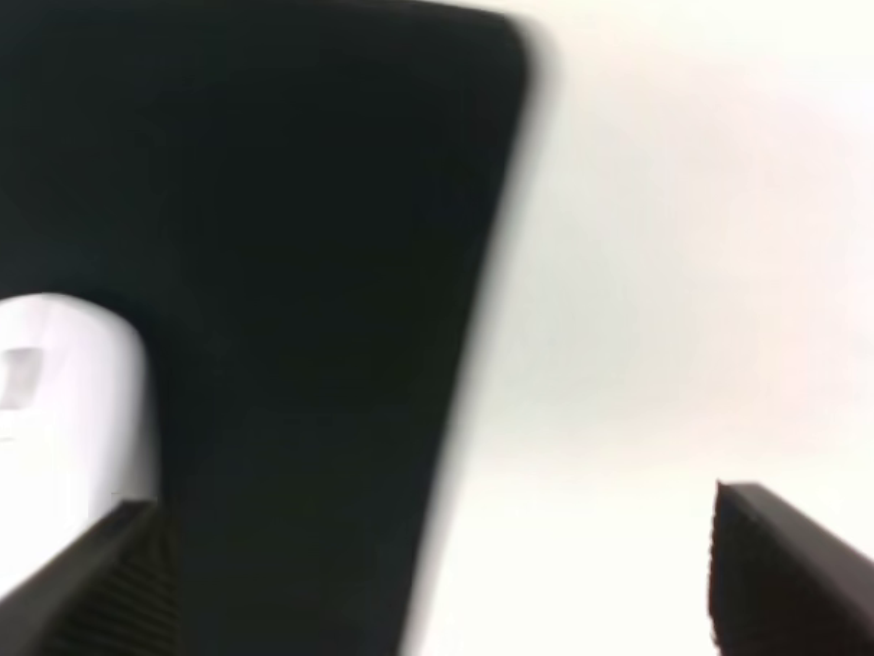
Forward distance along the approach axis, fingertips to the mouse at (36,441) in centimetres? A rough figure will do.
~14 cm

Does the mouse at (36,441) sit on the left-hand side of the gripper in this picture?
yes

